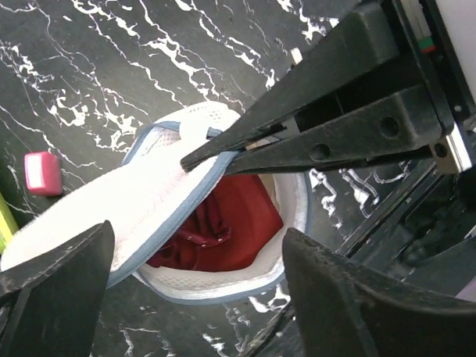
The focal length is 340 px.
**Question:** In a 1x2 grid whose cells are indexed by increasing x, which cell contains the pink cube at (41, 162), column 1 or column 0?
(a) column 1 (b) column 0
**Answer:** b

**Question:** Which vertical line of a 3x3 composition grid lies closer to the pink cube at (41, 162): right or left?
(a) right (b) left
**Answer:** b

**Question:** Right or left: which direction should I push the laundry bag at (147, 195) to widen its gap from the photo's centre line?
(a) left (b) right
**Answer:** a

